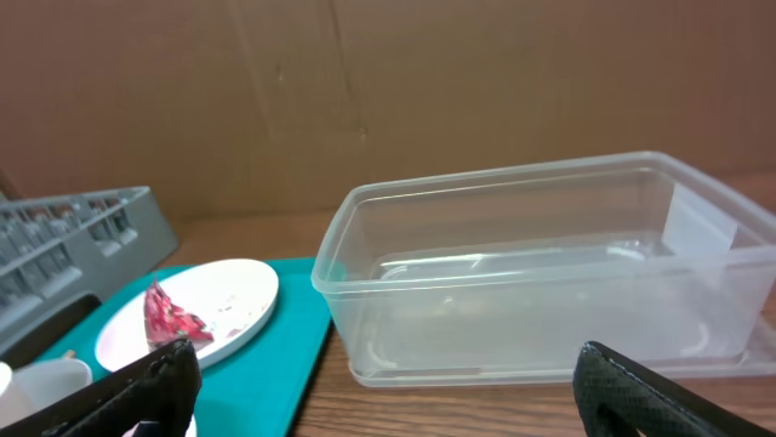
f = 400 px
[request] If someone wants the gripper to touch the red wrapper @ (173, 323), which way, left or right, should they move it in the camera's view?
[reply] Left
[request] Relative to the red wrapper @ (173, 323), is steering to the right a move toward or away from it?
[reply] Away from
